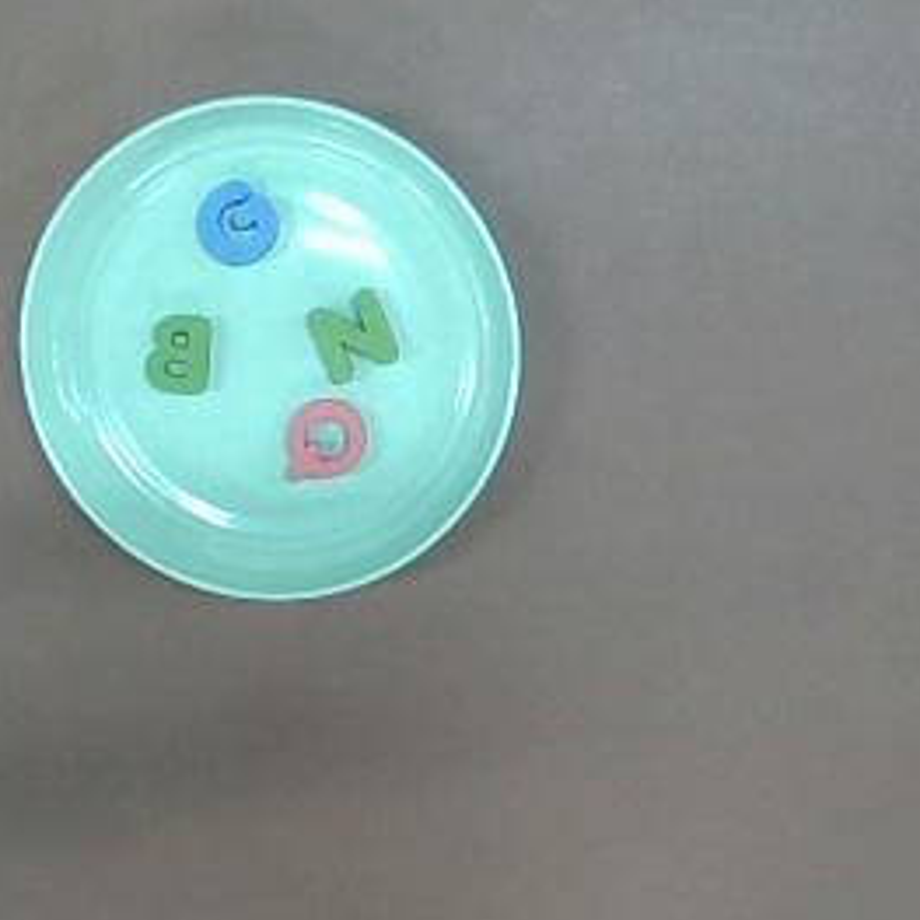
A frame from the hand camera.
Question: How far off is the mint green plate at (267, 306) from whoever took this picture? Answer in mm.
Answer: approximately 555 mm

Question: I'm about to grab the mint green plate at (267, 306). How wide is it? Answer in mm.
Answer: approximately 197 mm

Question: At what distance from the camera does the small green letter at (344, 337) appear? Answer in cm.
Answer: approximately 55.6 cm

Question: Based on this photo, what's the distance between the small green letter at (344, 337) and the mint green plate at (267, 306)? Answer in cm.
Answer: approximately 3.4 cm

